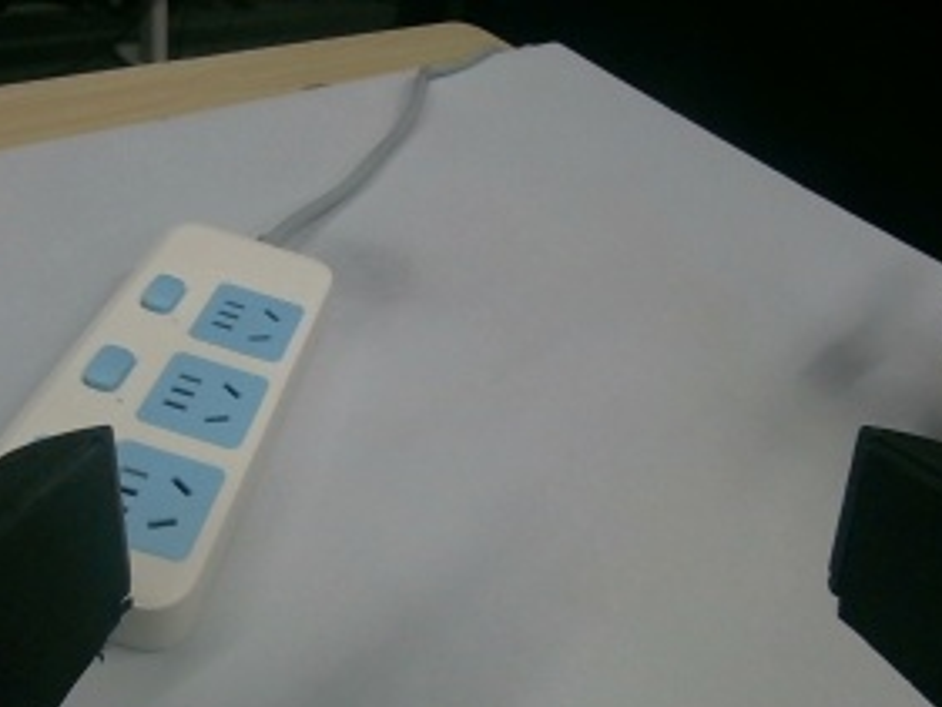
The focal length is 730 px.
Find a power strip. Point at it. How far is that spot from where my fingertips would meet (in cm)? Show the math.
Where the fingertips would meet: pixel (474, 450), depth ≈ 11.4 cm
Power strip: pixel (179, 366), depth ≈ 24.6 cm
Forward = object depth − fingertip depth = 24.6 − 11.4 = 13.2 cm
Right of the fingertips ≈ -8.8 cm
Down from the fingertips ≈ -2.0 cm
Total distance = √(forward² + right² + down²) = √(13.2² + (-8.8)² + (-2.0)²) = 16.0 cm
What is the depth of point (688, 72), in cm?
68.7
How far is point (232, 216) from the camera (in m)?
0.36
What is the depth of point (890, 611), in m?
0.08
